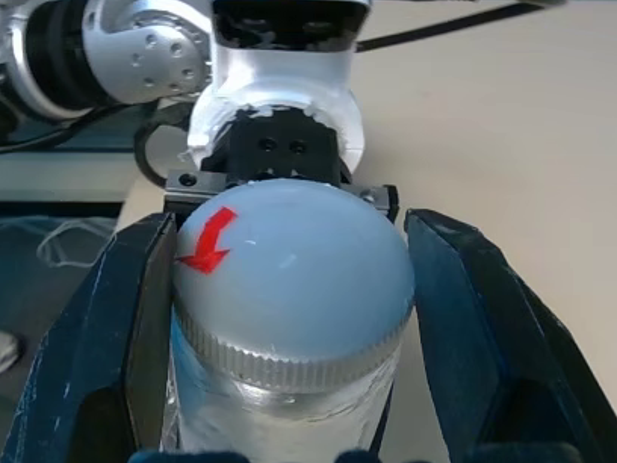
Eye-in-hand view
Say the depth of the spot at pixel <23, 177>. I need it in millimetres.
Roughly 1276 mm
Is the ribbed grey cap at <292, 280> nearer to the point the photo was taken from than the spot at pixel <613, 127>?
Yes
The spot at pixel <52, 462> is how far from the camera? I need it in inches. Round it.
Roughly 3 in
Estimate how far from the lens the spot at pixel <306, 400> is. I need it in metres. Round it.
Roughly 0.12 m
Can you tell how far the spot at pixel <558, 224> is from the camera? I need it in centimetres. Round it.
Roughly 40 cm
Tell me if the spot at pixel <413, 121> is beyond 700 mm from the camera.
No
